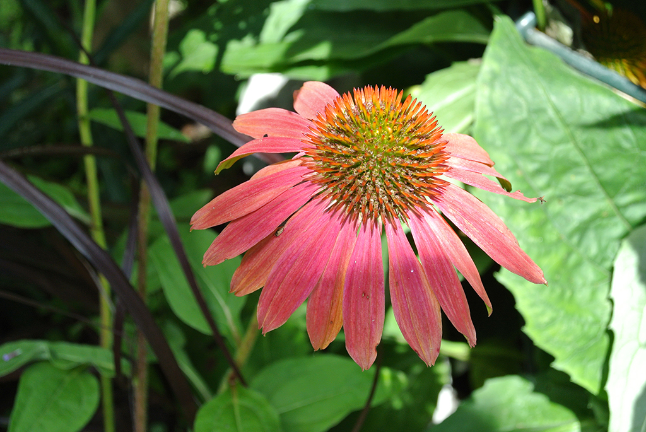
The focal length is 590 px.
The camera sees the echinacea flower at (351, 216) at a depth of 5.5 inches.
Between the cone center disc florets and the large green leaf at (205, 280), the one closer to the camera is the cone center disc florets.
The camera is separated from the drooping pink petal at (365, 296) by 4.9 inches.
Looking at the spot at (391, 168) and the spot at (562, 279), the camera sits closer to the spot at (391, 168).
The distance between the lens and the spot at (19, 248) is 9.4 inches.
